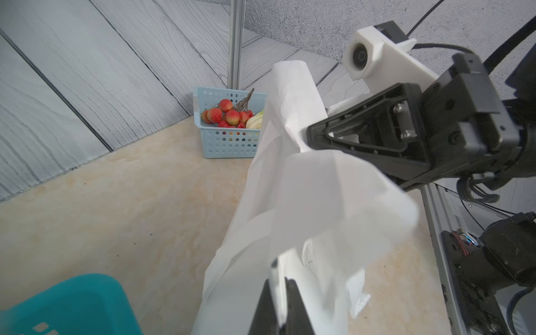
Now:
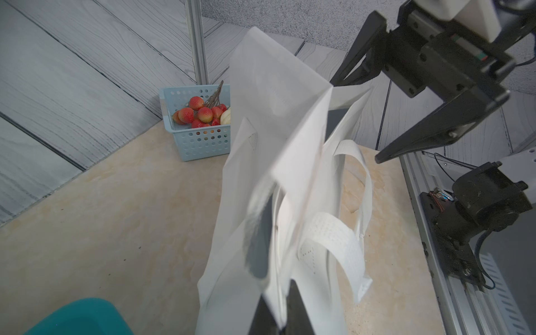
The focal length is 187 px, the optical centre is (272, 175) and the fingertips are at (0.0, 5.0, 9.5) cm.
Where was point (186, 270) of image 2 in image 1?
[192, 266]
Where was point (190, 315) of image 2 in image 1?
[189, 314]
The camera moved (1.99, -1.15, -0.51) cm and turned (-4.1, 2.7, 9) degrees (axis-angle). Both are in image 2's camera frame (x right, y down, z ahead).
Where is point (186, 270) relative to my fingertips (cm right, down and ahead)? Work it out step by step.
Match in image 1: (192, 266)
Lens distortion: small
With the camera's turn undone = (192, 266) rotated by (4.1, -2.7, -9) degrees = (198, 263)
Parallax in x = 198 - 186 = 12 px
Pixels from centre = 198 - 272 = -74 px
Depth = (focal length * move right - pixels from centre * move ahead) / parallax = (187 * 1.99 - (-74) * (-0.51)) / 12 = (372.13 - 37.74) / 12 = 334.39 / 12 = 27.9 cm
Right of the camera ~ -13.0 cm
Down from the camera ~ 13.3 cm
Offset = (right, down, depth) - fingertips = (-13.0, 13.3, 27.9) - (0.0, 5.0, 9.5) = (-13.0, 8.3, 18.4) cm
Between the fingers? no
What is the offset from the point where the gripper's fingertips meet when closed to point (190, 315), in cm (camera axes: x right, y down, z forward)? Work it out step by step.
Match in image 1: (189, 314)
Lens distortion: small, but non-square pixels can throw off triangulation
Depth ~ 24.5 cm
Right of the camera ~ -10.9 cm
Down from the camera ~ 17.2 cm
Offset = (right, down, depth) - fingertips = (-10.9, 17.2, 24.5) - (0.0, 5.0, 9.5) = (-10.9, 12.2, 15.0) cm
Between the fingers? no
